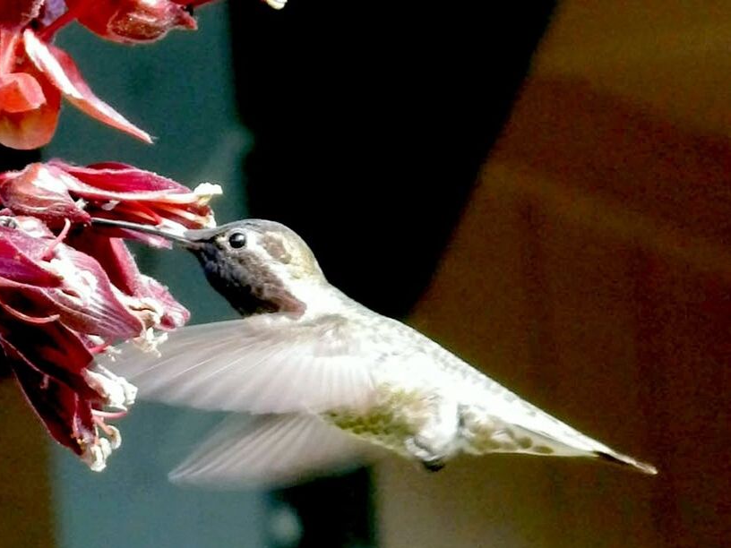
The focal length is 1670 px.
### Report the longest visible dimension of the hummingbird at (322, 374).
11.3cm

